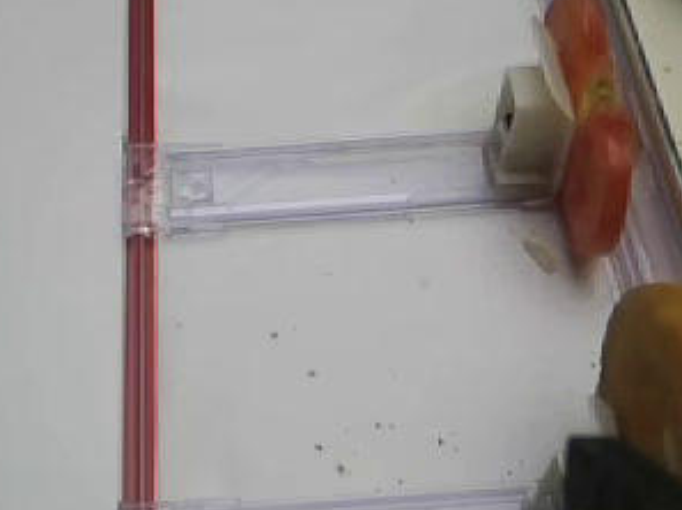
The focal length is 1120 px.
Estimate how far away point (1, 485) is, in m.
0.348
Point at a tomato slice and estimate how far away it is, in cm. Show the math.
Pixel: (593, 196)
Edge pixels: (586, 261), (604, 111)
Size in pixels = √((604 - 586)² + (261 - 111)²) = 151 px
Real size ≈ 4.8 cm
Depth = focal length · real size / size in pixels = 1120 · 4.8 / 151 = 35.6 cm
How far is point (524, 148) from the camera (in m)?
0.383
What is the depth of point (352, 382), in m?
0.363
